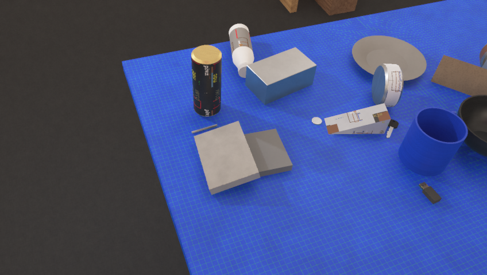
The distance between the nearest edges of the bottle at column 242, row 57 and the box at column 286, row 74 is 0.005 metres.
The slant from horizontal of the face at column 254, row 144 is 0 deg.
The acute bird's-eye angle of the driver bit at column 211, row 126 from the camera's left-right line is 25 deg.
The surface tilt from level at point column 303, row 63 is 0 deg.
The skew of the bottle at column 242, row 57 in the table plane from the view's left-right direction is 84 deg.
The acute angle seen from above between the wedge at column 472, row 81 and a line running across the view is 29 deg.
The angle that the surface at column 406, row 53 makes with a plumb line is 66 deg.
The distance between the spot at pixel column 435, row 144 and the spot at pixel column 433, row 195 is 0.089 metres.
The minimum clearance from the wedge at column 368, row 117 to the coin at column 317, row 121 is 0.007 metres.
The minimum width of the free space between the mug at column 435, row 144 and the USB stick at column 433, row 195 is 0.020 metres.
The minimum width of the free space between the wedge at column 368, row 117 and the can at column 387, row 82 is 0.007 metres.
